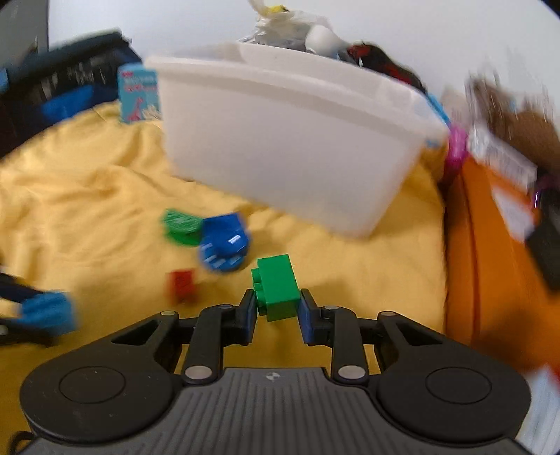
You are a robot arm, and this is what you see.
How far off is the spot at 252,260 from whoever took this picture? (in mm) 206
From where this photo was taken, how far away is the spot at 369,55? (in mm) 447
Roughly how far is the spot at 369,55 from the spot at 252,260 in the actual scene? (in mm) 532
